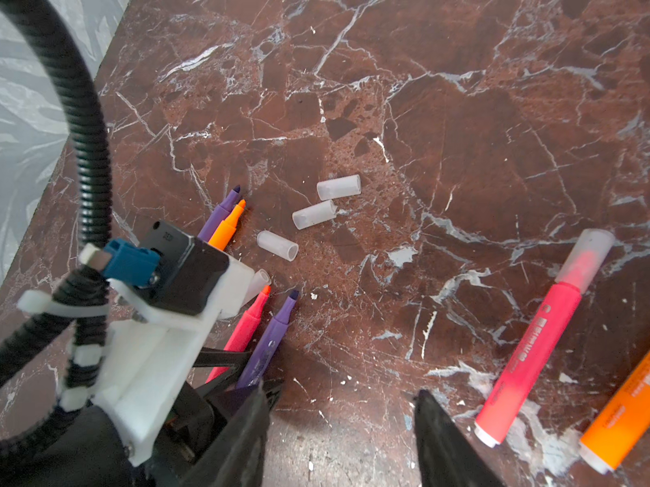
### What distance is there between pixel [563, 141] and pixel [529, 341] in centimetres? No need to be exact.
13 centimetres

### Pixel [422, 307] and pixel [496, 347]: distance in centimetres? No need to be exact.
5 centimetres

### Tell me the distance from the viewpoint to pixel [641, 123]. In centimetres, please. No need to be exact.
17 centimetres

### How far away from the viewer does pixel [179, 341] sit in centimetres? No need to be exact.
13 centimetres

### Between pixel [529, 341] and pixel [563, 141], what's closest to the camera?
pixel [529, 341]

